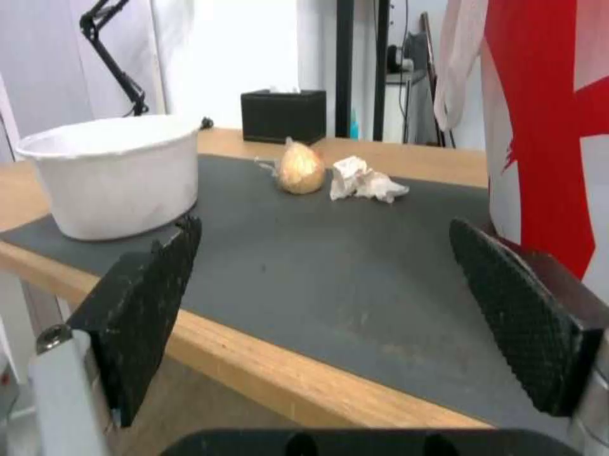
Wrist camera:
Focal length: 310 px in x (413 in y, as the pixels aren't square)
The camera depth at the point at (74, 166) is 34.9 cm.
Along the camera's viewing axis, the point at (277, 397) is 23.2 cm out.
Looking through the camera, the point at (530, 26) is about 20.2 cm away.
